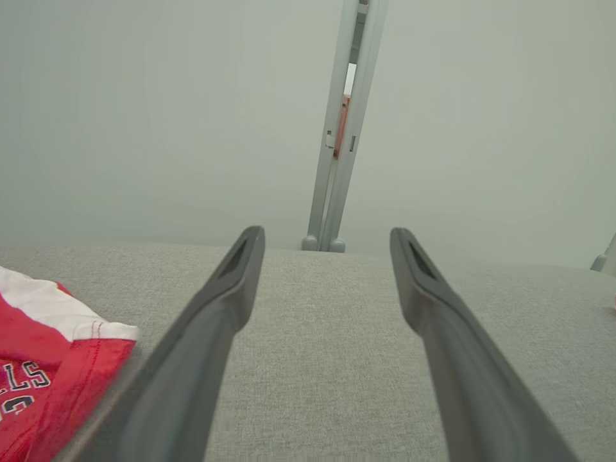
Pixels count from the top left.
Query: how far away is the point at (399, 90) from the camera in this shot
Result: 66.6 cm, roughly.
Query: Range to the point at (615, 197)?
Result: About 88.6 cm from the camera.
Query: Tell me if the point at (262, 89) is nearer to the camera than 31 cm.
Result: no
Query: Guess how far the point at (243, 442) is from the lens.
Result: Estimated at 21.1 cm.
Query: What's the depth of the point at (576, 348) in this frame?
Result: Somewhere near 34.1 cm.
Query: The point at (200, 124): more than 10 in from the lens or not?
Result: yes
